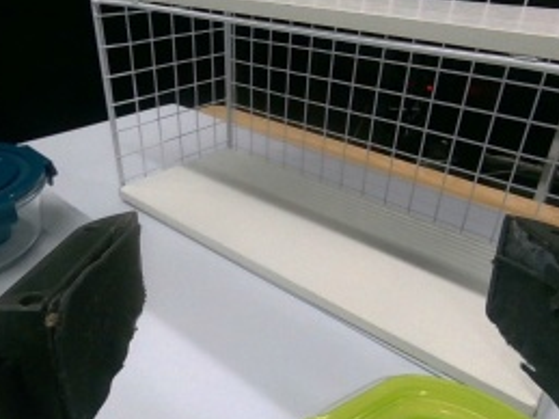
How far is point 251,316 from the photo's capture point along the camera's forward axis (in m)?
0.329

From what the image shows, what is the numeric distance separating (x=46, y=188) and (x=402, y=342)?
0.389m

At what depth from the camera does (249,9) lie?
11.18 inches

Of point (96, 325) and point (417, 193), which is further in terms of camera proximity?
point (417, 193)

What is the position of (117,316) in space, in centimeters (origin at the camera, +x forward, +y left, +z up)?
(8.3, 2.9, -1.9)

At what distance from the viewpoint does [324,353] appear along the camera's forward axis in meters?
0.301

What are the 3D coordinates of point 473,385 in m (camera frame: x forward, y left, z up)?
(0.274, -0.114, -0.103)

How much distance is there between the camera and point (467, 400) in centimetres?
19.8

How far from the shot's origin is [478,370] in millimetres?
275

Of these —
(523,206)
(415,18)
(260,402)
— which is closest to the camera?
(415,18)

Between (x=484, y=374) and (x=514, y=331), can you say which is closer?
(x=514, y=331)

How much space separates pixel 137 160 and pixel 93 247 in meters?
0.499

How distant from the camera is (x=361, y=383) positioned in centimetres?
28.0

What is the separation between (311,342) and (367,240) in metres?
0.118

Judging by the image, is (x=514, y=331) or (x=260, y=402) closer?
(x=514, y=331)

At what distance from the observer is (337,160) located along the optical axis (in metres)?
0.564

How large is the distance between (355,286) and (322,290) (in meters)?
0.024

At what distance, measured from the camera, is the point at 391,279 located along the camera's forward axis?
1.143 ft

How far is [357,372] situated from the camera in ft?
0.945

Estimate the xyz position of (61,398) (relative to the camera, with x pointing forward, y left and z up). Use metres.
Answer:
(0.065, 0.031, -0.027)

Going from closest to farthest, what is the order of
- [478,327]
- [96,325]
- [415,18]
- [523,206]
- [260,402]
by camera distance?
[96,325] → [415,18] → [260,402] → [478,327] → [523,206]

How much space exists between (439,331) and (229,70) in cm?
36.4

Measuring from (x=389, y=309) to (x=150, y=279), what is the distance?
7.14 inches
